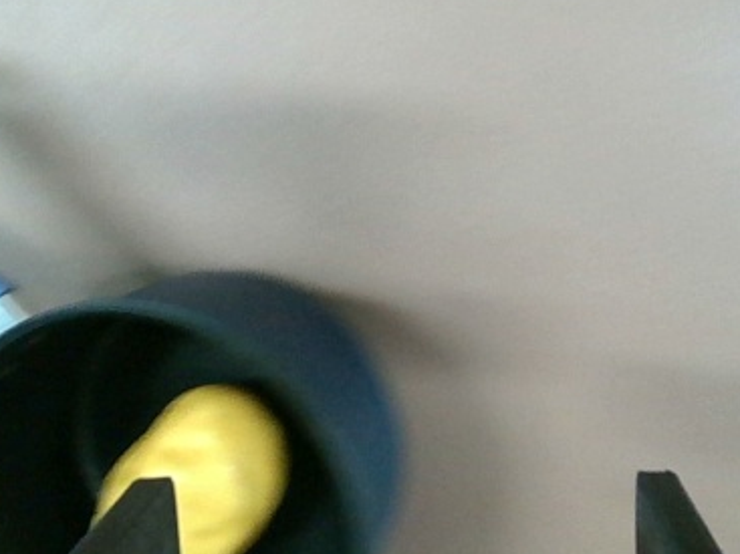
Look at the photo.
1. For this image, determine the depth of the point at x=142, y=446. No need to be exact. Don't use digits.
thirty-five centimetres
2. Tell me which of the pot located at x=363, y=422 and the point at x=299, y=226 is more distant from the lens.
the point at x=299, y=226
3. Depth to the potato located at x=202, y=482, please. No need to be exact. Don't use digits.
thirty-three centimetres
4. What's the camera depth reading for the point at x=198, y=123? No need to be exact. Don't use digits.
thirty-four centimetres
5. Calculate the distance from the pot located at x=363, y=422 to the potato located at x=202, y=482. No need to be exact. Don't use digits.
eight centimetres
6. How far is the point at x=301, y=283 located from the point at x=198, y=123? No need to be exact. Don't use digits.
eight centimetres
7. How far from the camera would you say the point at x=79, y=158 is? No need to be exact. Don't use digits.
thirty-six centimetres
